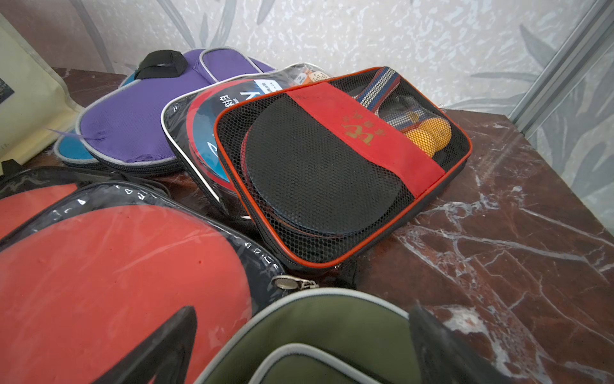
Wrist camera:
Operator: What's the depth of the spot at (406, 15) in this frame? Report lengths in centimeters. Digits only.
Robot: 32.9
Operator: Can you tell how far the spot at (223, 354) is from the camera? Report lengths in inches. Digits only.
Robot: 4.3
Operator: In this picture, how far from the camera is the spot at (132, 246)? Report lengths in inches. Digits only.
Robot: 5.5
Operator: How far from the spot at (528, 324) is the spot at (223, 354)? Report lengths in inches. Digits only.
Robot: 8.7
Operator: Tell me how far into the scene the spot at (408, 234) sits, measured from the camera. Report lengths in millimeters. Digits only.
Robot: 211
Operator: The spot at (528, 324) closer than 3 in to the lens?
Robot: No
